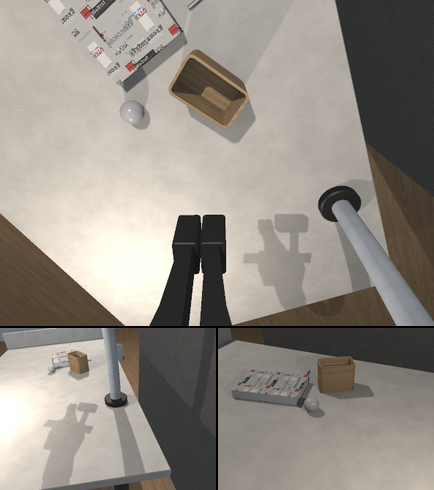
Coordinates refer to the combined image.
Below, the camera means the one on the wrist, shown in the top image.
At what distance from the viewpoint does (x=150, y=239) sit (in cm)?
64.5

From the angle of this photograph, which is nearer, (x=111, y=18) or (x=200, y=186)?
(x=111, y=18)

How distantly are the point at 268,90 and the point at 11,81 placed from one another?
0.46 m

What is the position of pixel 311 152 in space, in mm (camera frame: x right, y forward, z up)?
(196, 527, 21)

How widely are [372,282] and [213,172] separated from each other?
57.5 centimetres

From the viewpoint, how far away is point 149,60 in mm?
448

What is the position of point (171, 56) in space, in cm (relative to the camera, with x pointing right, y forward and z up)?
(-7.7, 44.4, 18.4)

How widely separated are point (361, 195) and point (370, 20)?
632 millimetres

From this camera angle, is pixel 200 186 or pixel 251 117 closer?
pixel 251 117

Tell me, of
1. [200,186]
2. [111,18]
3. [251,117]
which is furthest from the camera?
[200,186]

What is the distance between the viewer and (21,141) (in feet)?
1.72

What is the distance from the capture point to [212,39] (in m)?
0.43

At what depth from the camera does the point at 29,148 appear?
531 mm

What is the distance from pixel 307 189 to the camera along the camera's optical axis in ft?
1.87

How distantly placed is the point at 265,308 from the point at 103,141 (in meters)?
0.67

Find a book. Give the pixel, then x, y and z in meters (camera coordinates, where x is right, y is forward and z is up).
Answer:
[115, 25], at (-0.156, 0.399, 0.212)

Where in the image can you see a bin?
[209,89]

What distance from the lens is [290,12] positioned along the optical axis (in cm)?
41.0

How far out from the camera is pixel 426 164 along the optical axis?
849 mm

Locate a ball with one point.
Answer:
(132, 112)
